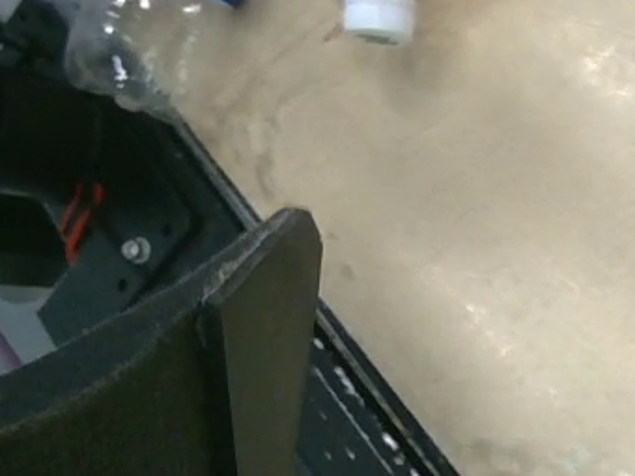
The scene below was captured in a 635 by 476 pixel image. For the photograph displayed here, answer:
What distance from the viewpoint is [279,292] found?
0.434ft

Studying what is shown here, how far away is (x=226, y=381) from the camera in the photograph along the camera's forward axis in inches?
4.22

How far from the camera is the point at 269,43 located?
40.5cm

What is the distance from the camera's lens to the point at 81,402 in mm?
84

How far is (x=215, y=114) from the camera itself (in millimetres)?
415
